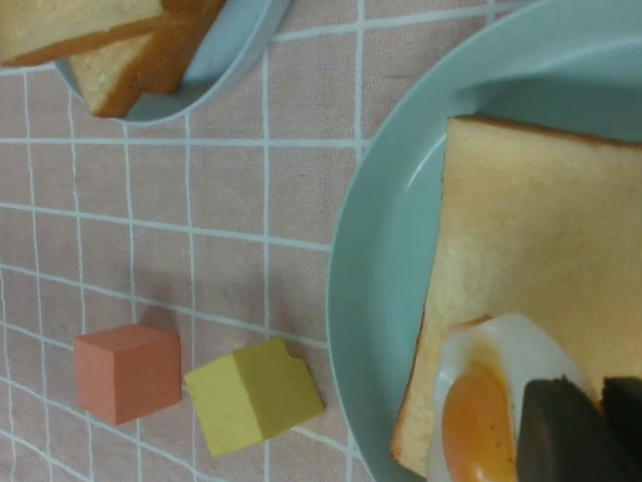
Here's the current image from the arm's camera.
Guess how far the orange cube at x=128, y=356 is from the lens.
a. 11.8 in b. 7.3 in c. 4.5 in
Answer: a
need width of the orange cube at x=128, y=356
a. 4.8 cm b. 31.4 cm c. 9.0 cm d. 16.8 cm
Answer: a
